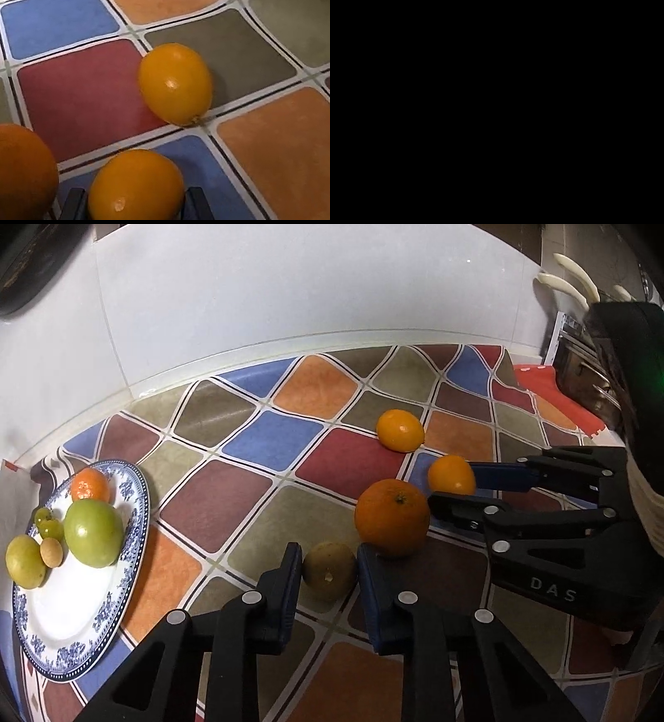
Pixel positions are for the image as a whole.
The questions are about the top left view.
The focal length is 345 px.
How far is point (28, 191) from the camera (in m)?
0.109
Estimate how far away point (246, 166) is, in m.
0.142
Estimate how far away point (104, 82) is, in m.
0.177
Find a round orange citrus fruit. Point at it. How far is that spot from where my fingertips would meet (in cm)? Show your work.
Where the fingertips would meet: at (138, 199), depth ≈ 12.9 cm
Round orange citrus fruit: at (175, 83), depth ≈ 14.3 cm
Ahead = object depth − fingertip depth = 14.3 − 12.9 = 1.4 cm
Right of the fingertips ≈ 1.6 cm
Down from the fingertips ≈ -4.5 cm
Total distance = √(ahead² + right² + down²) = √(1.4² + 1.6² + (-4.5)²) = 5.0 cm
